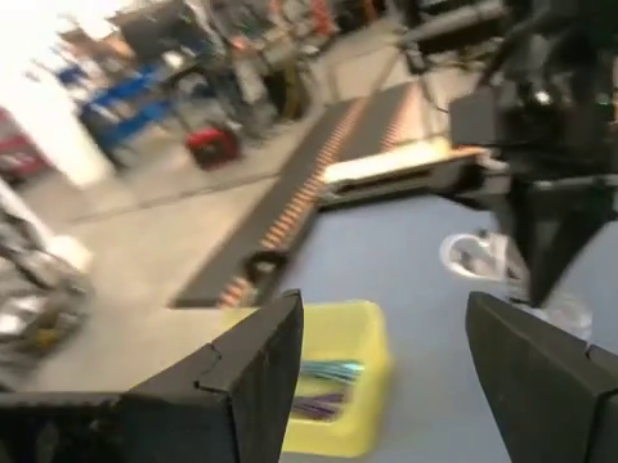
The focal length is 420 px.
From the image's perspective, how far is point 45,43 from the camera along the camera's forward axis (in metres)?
4.65

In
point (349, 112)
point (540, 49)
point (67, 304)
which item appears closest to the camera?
point (540, 49)

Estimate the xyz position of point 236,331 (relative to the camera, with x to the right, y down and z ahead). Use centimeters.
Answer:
(-1.4, 1.9, 8.1)

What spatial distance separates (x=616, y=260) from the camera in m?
0.38

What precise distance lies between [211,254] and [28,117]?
11.320 feet

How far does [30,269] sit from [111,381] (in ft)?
4.54

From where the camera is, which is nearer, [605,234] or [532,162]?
[532,162]

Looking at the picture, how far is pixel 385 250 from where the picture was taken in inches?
22.20

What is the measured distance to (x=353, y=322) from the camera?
41.4cm

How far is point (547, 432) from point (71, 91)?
226.43 inches

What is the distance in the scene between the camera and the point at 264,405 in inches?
2.93

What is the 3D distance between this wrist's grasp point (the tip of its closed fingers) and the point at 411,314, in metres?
0.36

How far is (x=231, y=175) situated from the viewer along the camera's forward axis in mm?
3901

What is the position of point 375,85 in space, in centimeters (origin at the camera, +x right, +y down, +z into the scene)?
(67.4, -147.3, 416.6)

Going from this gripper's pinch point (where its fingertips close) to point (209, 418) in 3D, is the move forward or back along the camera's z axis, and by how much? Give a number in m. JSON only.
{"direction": "back", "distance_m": 0.056}

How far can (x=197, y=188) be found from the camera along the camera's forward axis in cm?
402.2

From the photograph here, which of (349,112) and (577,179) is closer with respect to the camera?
(577,179)

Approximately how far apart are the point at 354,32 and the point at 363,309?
19.112 feet

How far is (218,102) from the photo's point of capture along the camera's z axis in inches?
176.80

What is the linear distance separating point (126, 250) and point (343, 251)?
11.048ft

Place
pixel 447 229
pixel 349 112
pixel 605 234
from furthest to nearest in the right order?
pixel 349 112, pixel 447 229, pixel 605 234

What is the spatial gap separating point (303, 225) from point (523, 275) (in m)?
0.45

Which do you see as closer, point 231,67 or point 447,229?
point 447,229

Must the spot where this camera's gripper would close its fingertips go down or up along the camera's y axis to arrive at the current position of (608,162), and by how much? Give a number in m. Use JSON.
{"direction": "up", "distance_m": 0.058}

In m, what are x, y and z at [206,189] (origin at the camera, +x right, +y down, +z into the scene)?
(-0.921, -0.381, 3.906)

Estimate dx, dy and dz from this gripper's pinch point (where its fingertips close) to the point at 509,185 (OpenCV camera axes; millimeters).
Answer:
(115, -51, 163)

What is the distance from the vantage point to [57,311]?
9.580 ft
